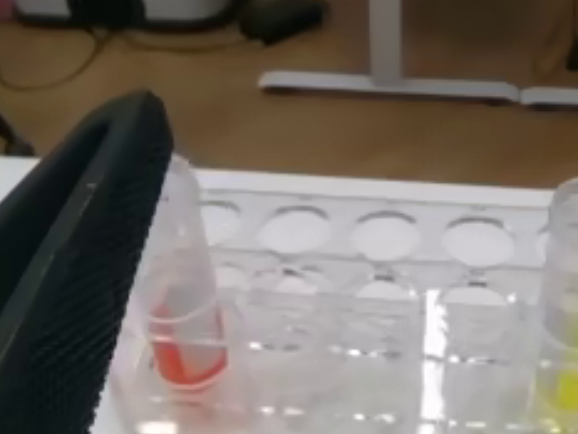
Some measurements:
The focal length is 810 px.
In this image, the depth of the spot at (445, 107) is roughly 175.8cm.
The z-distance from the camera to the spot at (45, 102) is 191.7cm.
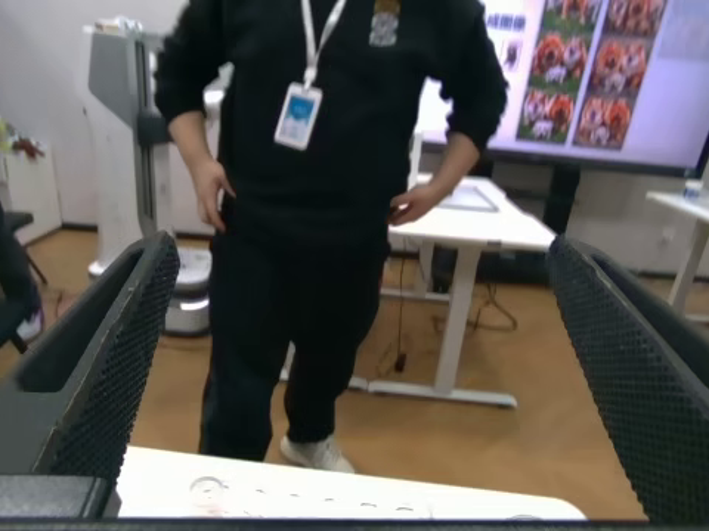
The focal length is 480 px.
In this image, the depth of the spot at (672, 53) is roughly 263.5cm.
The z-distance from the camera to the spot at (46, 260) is 291.6cm.
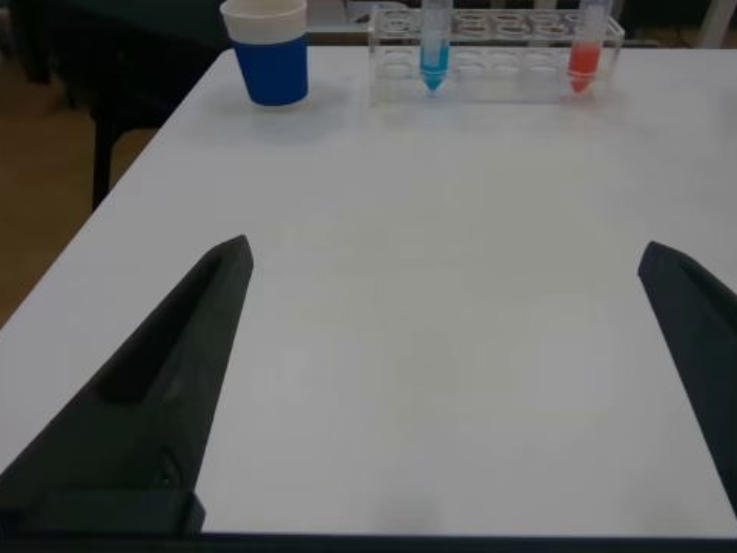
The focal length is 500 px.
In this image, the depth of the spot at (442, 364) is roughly 27.1cm.
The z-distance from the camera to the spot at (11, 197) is 174.5cm.
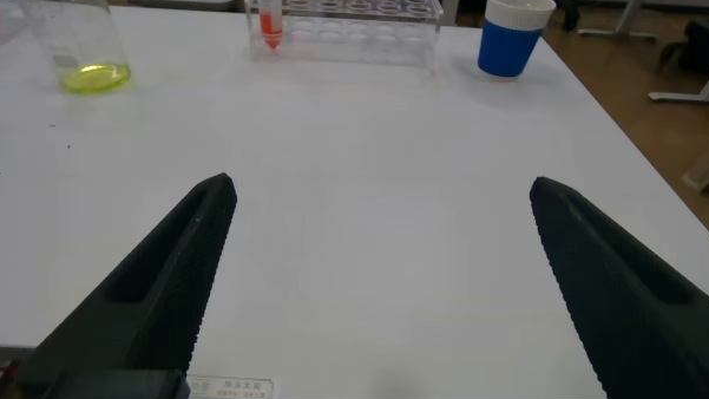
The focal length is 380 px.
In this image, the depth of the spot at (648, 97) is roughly 206.0cm.
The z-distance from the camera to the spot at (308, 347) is 22.8cm.
